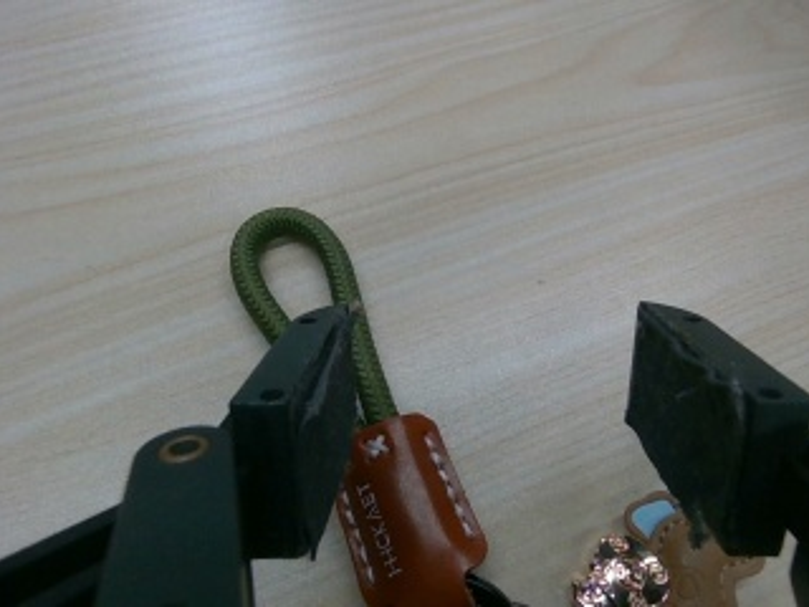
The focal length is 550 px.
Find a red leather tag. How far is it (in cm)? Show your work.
Pixel: (410, 524)
Endpoints: (347, 536), (466, 501)
Size in the image = √((466 - 347)² + (536 - 501)²) = 124 px
Real size ≈ 2.4 cm
Depth = focal length · real size / size in the image = 550 · 2.4 / 124 = 10.6 cm
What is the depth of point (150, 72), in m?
0.170
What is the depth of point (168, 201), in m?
0.149
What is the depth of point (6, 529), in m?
0.111
